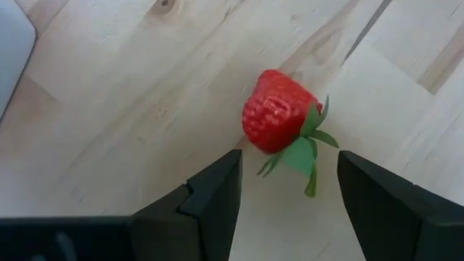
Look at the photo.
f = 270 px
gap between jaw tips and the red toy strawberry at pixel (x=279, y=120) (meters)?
Something like 0.021 m.
